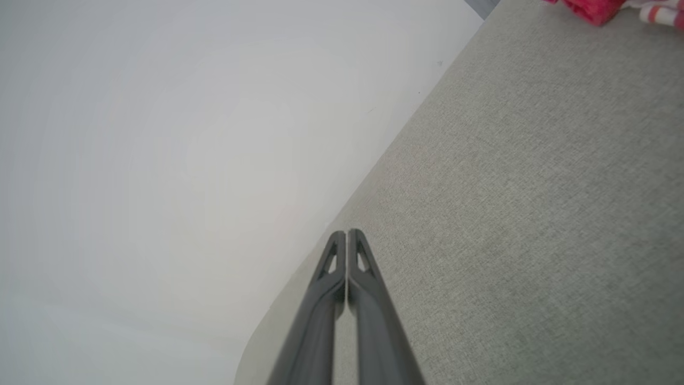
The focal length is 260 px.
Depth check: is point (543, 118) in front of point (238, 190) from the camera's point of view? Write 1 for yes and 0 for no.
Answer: 1
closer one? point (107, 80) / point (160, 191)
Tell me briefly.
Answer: Point (107, 80) is nearer the lens.
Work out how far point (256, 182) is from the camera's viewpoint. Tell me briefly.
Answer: Point (256, 182) sits about 57.3 centimetres away.
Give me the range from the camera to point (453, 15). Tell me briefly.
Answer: The camera is 48.8 centimetres from point (453, 15).
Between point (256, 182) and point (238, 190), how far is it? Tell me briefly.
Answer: Looks like 4.4 centimetres.
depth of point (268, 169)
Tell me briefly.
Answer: It's about 56.5 centimetres away.
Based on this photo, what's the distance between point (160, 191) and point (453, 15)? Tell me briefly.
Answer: My estimate is 68.9 centimetres.
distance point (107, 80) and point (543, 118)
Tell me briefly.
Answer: Best guess: 64.0 centimetres.
